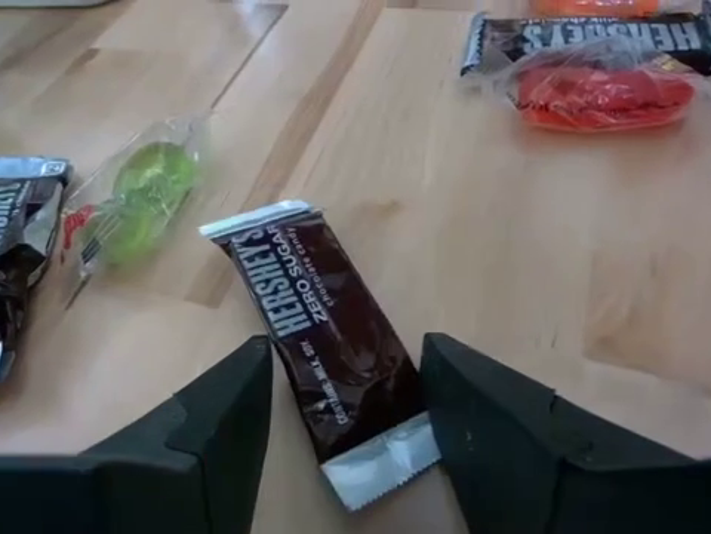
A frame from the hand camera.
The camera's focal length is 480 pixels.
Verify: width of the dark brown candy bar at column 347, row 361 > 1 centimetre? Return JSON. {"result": true}
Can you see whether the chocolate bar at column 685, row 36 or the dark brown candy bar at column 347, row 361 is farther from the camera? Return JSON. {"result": "chocolate bar"}
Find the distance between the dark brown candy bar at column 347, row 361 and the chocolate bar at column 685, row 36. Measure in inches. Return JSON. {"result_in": 5.6}
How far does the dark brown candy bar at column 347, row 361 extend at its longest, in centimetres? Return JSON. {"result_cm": 7.2}
